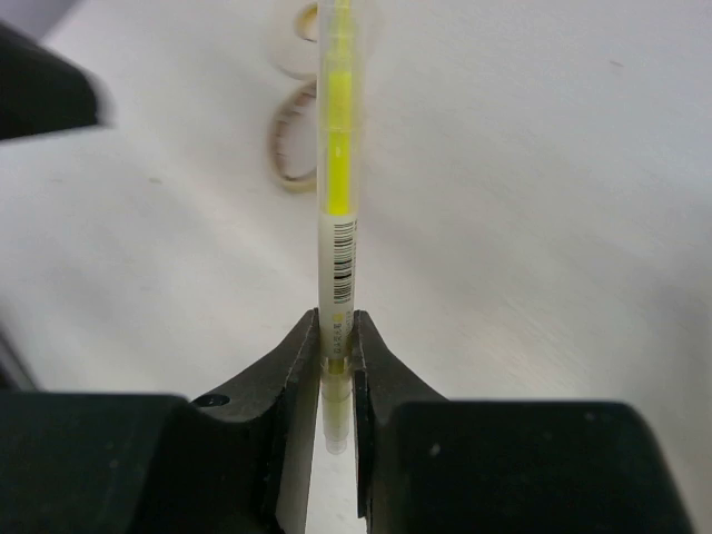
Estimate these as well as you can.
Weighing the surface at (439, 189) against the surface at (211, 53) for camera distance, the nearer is the surface at (439, 189).
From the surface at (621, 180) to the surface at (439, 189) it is 13.1 centimeters.
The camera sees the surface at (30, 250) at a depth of 42.8 centimeters.
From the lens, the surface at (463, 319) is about 32.1 centimeters away.
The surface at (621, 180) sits 31.6 centimeters from the camera.
